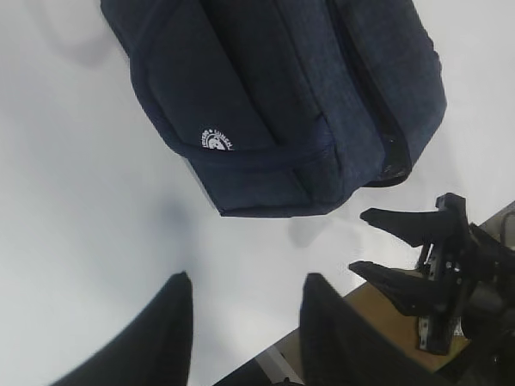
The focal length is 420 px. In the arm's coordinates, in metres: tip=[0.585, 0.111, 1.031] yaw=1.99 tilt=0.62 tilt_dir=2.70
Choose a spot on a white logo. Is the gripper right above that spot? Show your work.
White logo: at (214, 139)
Spot straight below the gripper: (92, 238)
Offset right in the picture ≈ 0.063 m
Offset up in the picture ≈ 0.076 m
Picture right, in the arm's axes = (cos(yaw), sin(yaw)) = (cos(1.99), sin(1.99)) = (-0.407, 0.913)
Picture up, in the arm's axes = (-sin(yaw), cos(yaw)) = (-0.913, -0.407)
Move = offset right × picture right + offset up × picture up = 0.063 × (-0.407, 0.913) + 0.076 × (-0.913, -0.407) = (-0.095, 0.027) m
Target = tip + move = (0.585, 0.111) + (-0.095, 0.027) = (0.490, 0.138) m
Length of the move = √((-0.095)² + 0.027²) = 0.099 m
Lined up (within 0.02 m)? 0.099 ≥ 0.02, so no
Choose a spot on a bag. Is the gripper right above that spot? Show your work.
Bag: at (296, 103)
Spot straight below the gripper: (92, 238)
Offset right in the picture ≈ 0.086 m
Offset up in the picture ≈ 0.091 m
Picture right, in the arm's axes = (cos(yaw), sin(yaw)) = (cos(1.99), sin(1.99)) = (-0.407, 0.913)
Picture up, in the arm's axes = (-sin(yaw), cos(yaw)) = (-0.913, -0.407)
Move = offset right × picture right + offset up × picture up = 0.086 × (-0.407, 0.913) + 0.091 × (-0.913, -0.407) = (-0.118, 0.041) m
Target = tip + move = (0.585, 0.111) + (-0.118, 0.041) = (0.467, 0.152) m
Length of the move = √((-0.118)² + 0.041²) = 0.125 m
Lined up (within 0.02 m)? 0.125 ≥ 0.02, so no
